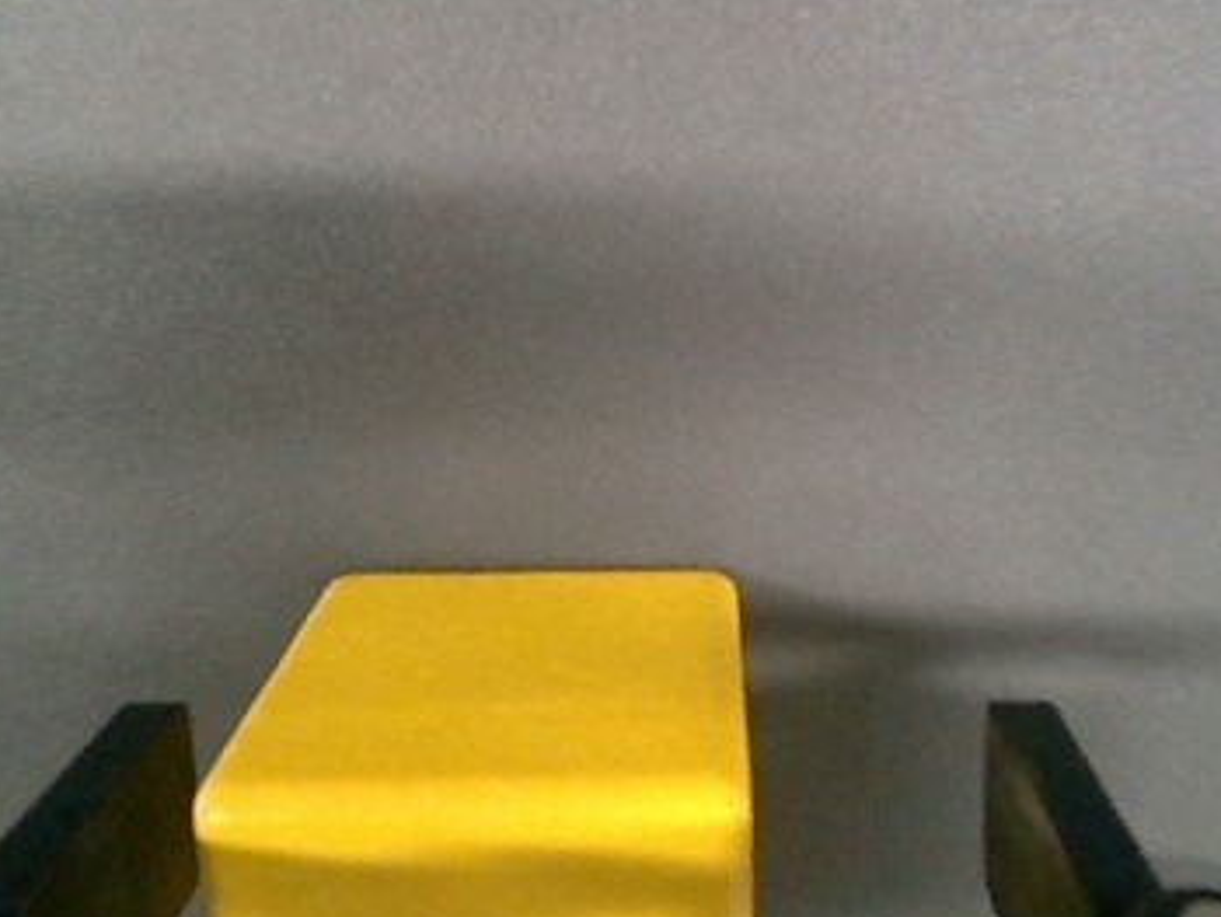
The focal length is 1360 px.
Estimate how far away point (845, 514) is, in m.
0.161
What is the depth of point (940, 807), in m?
0.167
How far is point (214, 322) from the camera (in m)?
0.157
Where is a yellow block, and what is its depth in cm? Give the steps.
Position in the image: (476, 810)
Opposite edges: (200, 838), (748, 838)
Apparent size = 748 - 200 = 548 px
Actual size ≈ 4.5 cm
Depth = focal length * actual size / apparent size = 1360 * 4.5 / 548 = 11.2 cm
